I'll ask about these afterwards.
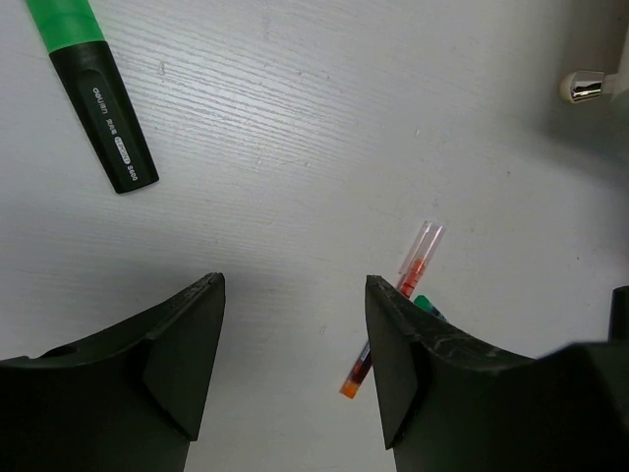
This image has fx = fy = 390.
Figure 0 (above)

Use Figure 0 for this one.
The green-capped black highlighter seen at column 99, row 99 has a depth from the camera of 191 millimetres.
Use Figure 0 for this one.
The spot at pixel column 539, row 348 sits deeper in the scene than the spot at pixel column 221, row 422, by 86 millimetres.
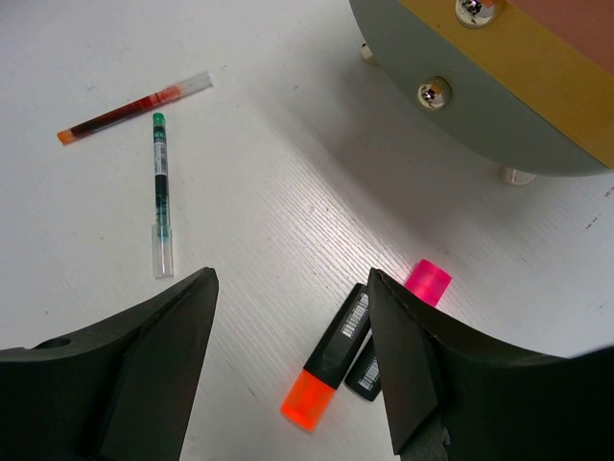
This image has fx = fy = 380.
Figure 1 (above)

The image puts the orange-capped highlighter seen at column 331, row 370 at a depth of 256 millimetres.
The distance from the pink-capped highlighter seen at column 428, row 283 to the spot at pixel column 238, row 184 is 167 millimetres.
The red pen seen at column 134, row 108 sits 326 millimetres from the camera.
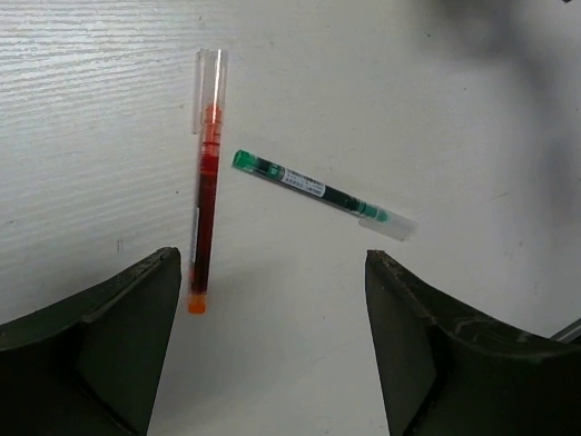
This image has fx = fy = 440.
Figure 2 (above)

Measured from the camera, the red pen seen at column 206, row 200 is 232 millimetres away.
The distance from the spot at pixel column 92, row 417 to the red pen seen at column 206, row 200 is 155 millimetres.
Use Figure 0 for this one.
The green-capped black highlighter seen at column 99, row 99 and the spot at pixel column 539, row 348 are 385 millimetres apart.
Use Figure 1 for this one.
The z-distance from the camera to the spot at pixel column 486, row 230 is 288 millimetres.
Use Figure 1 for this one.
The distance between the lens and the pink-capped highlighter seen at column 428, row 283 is 268 millimetres.
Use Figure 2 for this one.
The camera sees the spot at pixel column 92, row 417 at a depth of 85 millimetres.
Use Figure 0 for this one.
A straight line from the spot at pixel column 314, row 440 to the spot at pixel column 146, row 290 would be 164 millimetres long.
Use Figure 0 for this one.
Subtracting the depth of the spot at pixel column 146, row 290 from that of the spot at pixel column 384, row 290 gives -104 millimetres.
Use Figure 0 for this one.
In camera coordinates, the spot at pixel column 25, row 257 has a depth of 204 millimetres.
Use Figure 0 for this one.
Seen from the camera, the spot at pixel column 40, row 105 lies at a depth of 195 millimetres.
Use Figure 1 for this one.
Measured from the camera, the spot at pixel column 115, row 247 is 301 millimetres away.
